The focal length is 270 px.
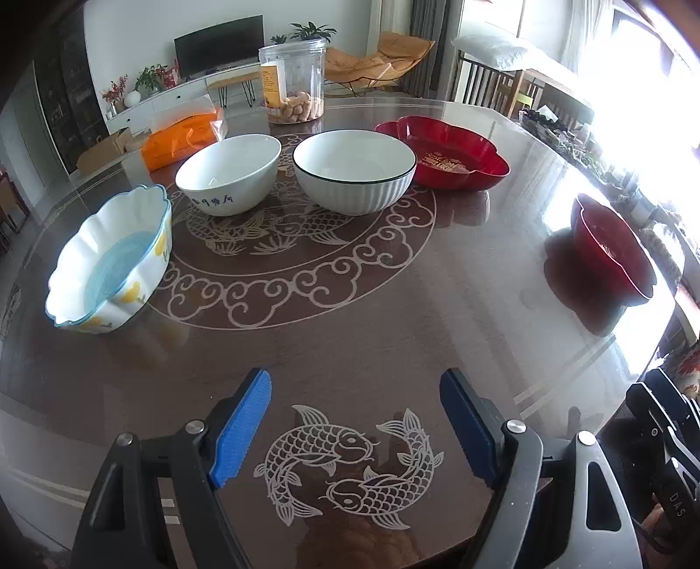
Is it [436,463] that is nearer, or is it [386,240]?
[436,463]

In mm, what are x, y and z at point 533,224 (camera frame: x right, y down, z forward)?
(225, -95, 273)

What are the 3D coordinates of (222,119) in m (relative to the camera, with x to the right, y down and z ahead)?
(-0.220, -0.303, 0.336)

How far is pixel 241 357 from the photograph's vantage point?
6.91 inches

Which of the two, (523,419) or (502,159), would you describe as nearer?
(523,419)

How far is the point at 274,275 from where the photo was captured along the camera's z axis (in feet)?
0.702

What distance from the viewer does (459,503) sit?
4.99 inches

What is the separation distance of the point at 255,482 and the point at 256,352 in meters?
0.090

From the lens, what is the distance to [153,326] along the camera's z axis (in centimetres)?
18.3

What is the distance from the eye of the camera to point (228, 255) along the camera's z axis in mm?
224

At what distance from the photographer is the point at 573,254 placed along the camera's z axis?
0.252m

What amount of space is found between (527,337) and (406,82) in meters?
2.852

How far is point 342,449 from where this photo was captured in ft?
0.483

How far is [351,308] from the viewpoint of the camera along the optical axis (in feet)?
0.657

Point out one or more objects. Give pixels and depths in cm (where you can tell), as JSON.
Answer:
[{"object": "scalloped white-and-blue bowl", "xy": [112, 258]}, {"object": "ribbed white bowl", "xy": [355, 169], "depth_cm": 25.1}, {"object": "dark round table", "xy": [350, 315], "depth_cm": 19.7}, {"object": "red flower-shaped plate", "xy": [446, 153], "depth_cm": 33.7}, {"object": "orange bag", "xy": [184, 136], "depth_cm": 30.8}, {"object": "plain white bowl", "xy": [230, 177]}]

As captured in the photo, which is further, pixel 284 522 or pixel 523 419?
pixel 523 419

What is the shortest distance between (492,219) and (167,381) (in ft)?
1.155

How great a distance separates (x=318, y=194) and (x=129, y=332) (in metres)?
0.209
